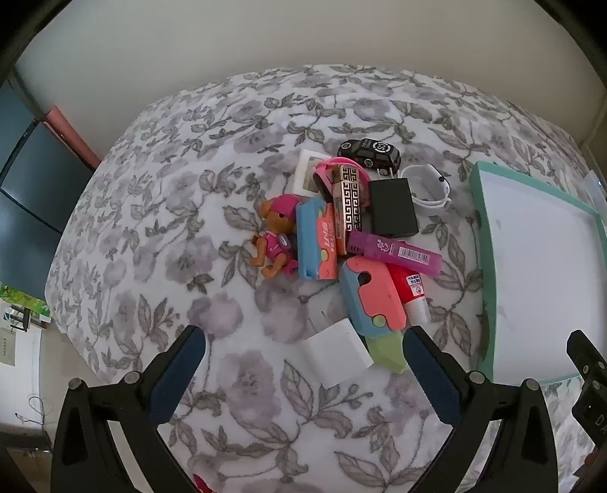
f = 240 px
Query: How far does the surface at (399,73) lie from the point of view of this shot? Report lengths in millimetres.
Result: Approx. 345 millimetres.
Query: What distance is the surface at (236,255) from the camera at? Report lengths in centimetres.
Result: Approx. 23.7 centimetres.
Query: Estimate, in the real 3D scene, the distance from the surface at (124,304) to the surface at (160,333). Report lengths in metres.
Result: Approx. 0.089 metres.
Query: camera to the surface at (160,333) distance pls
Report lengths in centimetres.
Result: Approx. 21.6 centimetres.
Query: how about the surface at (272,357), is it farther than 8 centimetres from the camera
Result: Yes.
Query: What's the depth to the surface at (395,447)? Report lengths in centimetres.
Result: Approx. 13.1 centimetres.
